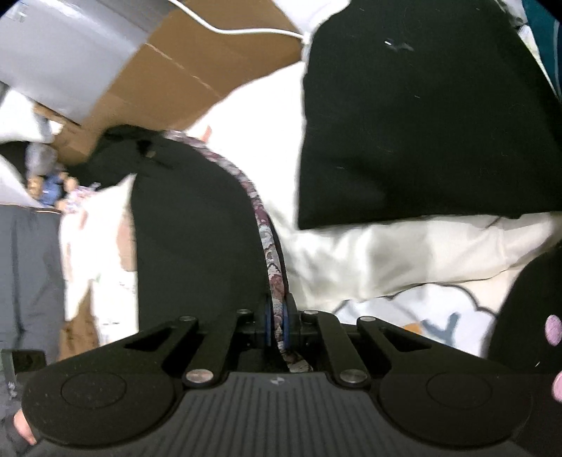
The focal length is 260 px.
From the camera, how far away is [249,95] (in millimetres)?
385

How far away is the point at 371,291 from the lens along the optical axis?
0.213 m

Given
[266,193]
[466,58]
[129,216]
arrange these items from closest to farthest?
[466,58] → [266,193] → [129,216]

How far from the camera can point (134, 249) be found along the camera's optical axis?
44.6cm

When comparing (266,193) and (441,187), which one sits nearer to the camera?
(441,187)

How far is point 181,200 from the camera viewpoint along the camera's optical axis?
37.8 centimetres

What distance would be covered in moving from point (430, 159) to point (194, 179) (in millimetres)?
315

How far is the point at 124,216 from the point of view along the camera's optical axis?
22.78 inches

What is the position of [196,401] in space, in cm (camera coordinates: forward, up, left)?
(4.7, -3.6, 1.8)

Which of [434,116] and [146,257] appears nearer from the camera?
[434,116]

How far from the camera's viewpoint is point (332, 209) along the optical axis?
0.754ft

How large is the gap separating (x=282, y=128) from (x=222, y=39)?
0.713 ft

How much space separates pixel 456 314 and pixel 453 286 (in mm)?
23

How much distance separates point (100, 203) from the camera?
2.250ft

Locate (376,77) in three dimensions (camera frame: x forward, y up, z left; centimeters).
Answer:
(18.5, 14.1, -8.5)

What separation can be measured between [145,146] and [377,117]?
68.0 centimetres

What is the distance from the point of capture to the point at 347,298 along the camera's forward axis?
22.6 cm

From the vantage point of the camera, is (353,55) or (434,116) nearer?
(434,116)

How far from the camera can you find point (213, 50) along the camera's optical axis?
14.48 inches

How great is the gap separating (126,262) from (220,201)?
1.070ft

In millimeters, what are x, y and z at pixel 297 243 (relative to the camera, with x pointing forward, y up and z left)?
(263, -5, -19)

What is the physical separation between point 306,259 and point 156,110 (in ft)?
1.890

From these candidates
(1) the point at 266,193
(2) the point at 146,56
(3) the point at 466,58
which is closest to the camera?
(3) the point at 466,58
